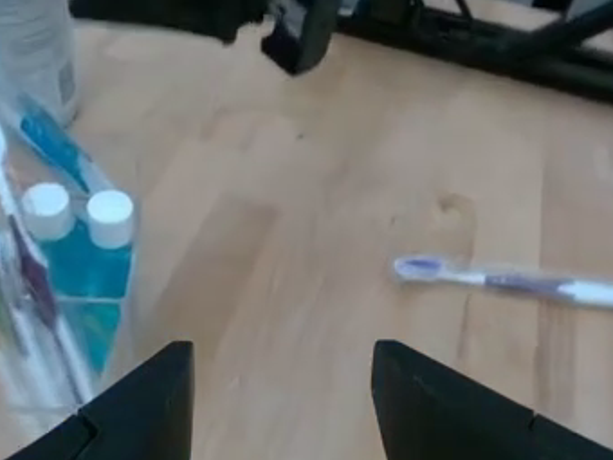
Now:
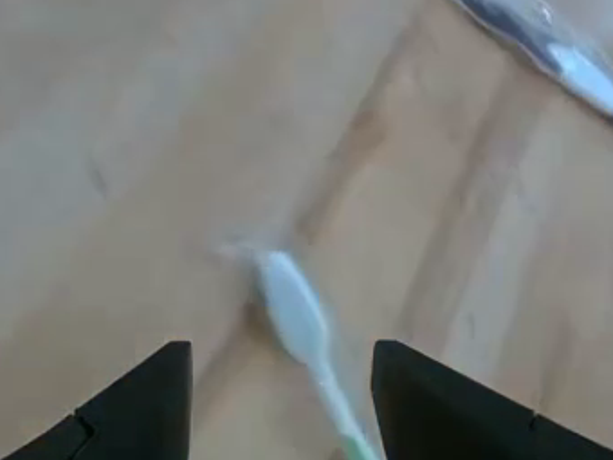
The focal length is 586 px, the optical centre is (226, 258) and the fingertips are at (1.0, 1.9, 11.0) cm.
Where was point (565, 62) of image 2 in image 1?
[574, 292]
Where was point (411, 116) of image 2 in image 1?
[488, 371]
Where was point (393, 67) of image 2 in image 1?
[465, 345]
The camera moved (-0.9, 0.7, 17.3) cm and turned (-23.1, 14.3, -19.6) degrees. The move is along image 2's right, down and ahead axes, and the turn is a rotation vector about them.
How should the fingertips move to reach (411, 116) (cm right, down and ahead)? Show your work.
In image 1: (488, 371)
Lens distortion: small
Corrected for the turn = (488, 371) rotated by (23.1, -14.3, 19.6) degrees = (316, 187)
Disparity in x = 316 − 411 = -95 px
Pixels from centre = 316 − 226 = 90 px
Depth = (focal length × move right − pixels from centre × move ahead) ÷ disparity = (586 × (-0.9) − 90 × 17.3) ÷ (-95) = (-527.4 − 1557) ÷ (-95) = -2084.4 ÷ (-95) = 21.9 cm
Right of the camera = (x − centre x) × depth ÷ focal length = (411 − 226) × 21.9 ÷ 586 = 6.9 cm
Down from the camera = (y − centre y) × depth ÷ focal length = (116 − 258) × 21.9 ÷ 586 = -5.3 cm
From the fingertips = (right, down, depth) − fingertips = (6.9, -5.3, 21.9) − (1.0, 1.9, 11.0) = (5.9, -7.2, 10.9) cm
Between the fingers? no
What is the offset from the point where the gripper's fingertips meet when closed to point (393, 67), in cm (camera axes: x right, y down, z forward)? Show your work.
In image 1: (465, 345)
Lens distortion: small
Corrected for the turn = (465, 345) rotated by (23.1, -14.3, 19.6) degrees = (308, 158)
Disparity in y = 158 − 67 = 91 px
Pixels from centre = 158 − 258 = -100 px
Depth = (focal length × move down − pixels from centre × move ahead) ÷ disparity = (586 × 0.7 − (-100) × 17.3) ÷ 91 = (410.2 − (-1730)) ÷ 91 = 2140.2 ÷ 91 = 23.5 cm
Right of the camera = (x − centre x) × depth ÷ focal length = (393 − 226) × 23.5 ÷ 586 = 6.7 cm
Down from the camera = (y − centre y) × depth ÷ focal length = (67 − 258) × 23.5 ÷ 586 = -7.7 cm
From the fingertips = (right, down, depth) − fingertips = (6.7, -7.7, 23.5) − (1.0, 1.9, 11.0) = (5.7, -9.6, 12.5) cm
Between the fingers? no
